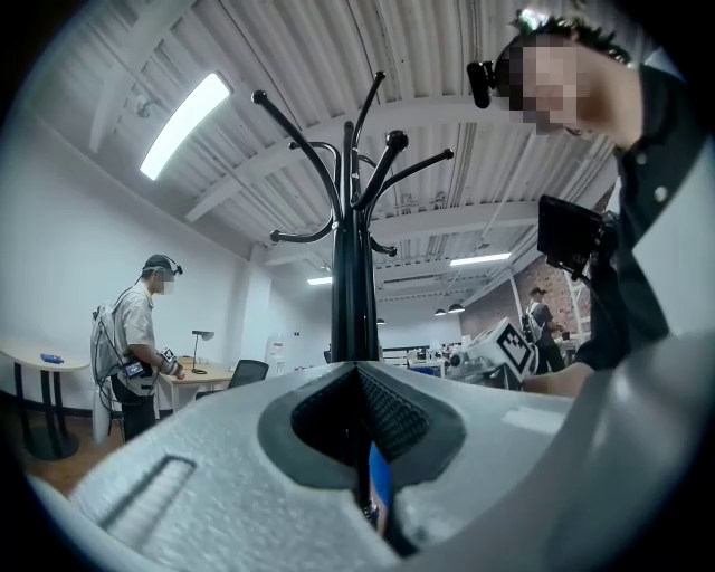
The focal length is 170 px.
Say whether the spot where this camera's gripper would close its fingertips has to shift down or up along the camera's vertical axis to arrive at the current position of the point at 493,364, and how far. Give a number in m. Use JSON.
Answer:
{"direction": "down", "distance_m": 0.036}

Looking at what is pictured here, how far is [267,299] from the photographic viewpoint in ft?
10.222

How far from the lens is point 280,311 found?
12.279ft

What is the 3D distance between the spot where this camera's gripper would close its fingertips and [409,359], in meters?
3.524

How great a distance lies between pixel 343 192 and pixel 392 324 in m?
4.882

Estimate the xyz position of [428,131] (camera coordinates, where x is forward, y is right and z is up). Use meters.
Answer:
(1.304, 0.722, 1.517)

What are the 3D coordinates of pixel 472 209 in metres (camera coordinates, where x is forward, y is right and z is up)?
(2.240, 1.801, 1.115)

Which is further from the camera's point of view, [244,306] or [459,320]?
[459,320]

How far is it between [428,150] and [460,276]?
3.956 m

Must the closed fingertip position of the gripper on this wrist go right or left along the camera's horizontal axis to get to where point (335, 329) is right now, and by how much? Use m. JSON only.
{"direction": "left", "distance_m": 0.031}

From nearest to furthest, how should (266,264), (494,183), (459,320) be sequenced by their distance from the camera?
(494,183) < (266,264) < (459,320)

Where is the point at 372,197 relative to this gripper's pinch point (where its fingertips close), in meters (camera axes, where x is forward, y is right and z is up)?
(0.073, 0.010, 0.149)

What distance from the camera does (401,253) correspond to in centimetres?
369.4

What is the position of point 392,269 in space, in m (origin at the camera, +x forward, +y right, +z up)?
(4.359, 0.927, 0.277)

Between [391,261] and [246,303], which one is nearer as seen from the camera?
[246,303]

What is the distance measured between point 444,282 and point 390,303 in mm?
1697

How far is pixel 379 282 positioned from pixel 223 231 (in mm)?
3683

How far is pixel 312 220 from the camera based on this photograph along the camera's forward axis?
102.56 inches

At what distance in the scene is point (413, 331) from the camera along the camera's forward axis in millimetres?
4585

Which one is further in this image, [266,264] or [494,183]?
[266,264]

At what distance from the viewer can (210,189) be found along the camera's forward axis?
5.327 ft

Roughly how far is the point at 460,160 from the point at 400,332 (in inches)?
167.81

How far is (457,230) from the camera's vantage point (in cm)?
233.6

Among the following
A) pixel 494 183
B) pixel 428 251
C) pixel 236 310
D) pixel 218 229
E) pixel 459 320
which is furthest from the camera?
pixel 459 320

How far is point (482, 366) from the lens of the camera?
0.147 metres

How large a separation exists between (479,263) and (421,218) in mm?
2352

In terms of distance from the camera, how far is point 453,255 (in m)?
3.832
